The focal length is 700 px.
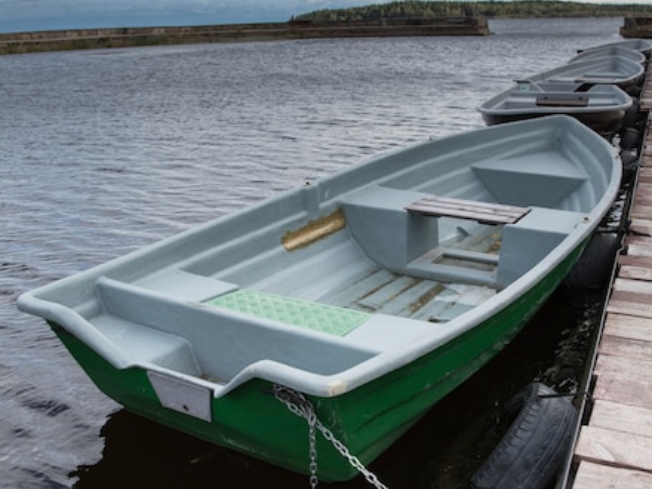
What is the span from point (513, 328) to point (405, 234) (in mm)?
1462

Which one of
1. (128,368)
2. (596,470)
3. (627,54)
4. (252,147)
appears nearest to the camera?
(596,470)

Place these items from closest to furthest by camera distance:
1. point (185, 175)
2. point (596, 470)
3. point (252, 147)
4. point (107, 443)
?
point (596, 470) → point (107, 443) → point (185, 175) → point (252, 147)

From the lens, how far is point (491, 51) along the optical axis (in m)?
51.1

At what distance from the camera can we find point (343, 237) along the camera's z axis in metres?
6.35

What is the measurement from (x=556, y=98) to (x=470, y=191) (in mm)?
5219

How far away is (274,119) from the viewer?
2007 centimetres

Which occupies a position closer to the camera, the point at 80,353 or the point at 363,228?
the point at 80,353

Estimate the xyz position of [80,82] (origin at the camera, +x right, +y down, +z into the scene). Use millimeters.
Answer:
(-11447, -7578, 32387)

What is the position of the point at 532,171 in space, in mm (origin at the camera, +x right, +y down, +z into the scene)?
(2359, -838, 8000)

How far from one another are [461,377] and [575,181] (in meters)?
3.95

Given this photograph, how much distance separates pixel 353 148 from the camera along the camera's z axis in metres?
15.5

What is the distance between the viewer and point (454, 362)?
4129mm

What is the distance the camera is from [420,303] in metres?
5.72

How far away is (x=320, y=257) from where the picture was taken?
19.8 ft

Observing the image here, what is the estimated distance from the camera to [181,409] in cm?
373

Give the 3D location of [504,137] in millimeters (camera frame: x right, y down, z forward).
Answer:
(2234, -1345, 8761)

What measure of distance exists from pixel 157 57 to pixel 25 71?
12.4 meters

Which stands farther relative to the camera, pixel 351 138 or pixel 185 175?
pixel 351 138

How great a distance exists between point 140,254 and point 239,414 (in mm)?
1514

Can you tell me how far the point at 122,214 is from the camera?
10.7 metres

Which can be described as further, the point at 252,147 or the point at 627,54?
the point at 627,54

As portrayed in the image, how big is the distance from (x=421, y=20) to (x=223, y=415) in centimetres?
7732
